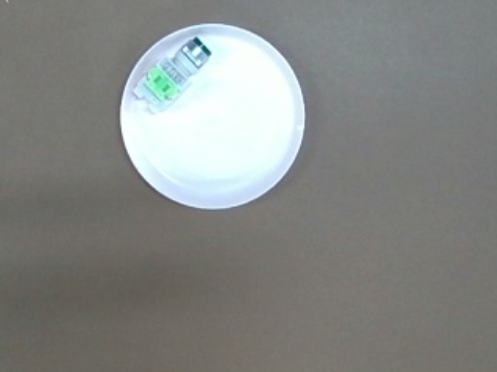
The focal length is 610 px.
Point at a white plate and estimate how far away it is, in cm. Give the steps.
Pixel: (227, 137)
Opposite edges: (212, 24), (212, 208)
Apparent span = 208 - 24 = 184 px
Real span ≈ 18.5 cm
Depth = focal length · real span / apparent span = 610 · 18.5 / 184 = 61.3 cm
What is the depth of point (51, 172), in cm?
63.5
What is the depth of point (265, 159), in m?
0.626
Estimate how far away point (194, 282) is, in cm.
64.9
